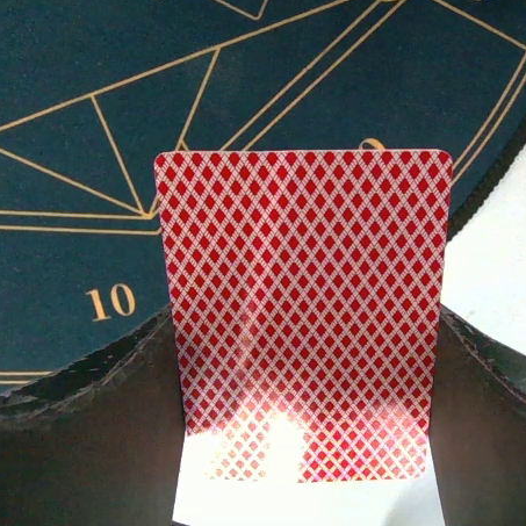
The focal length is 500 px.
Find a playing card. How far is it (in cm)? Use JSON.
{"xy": [305, 232], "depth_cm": 10.9}
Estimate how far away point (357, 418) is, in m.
0.123
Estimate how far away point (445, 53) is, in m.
0.228
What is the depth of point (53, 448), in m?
0.064
